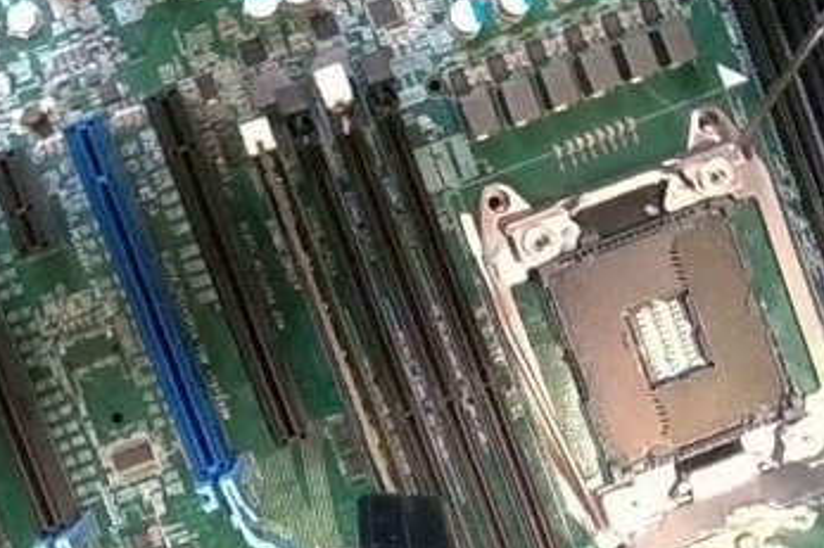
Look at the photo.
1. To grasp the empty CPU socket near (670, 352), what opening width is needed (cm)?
About 4.9cm, judging by the image.
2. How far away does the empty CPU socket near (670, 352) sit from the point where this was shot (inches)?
The camera is 9.2in from the empty CPU socket near (670, 352).
